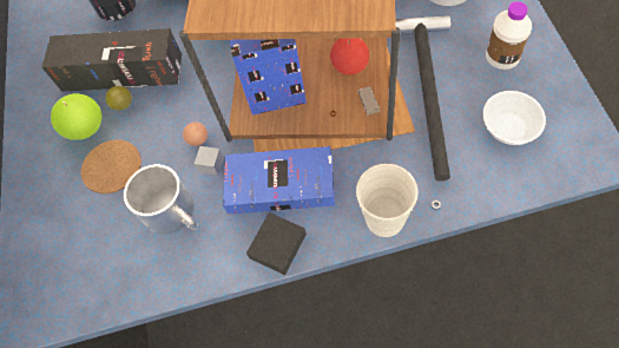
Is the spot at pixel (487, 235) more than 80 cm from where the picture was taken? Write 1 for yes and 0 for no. 1
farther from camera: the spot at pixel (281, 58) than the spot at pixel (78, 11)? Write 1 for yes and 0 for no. 0
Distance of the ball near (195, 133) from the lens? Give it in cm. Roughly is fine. 93 cm
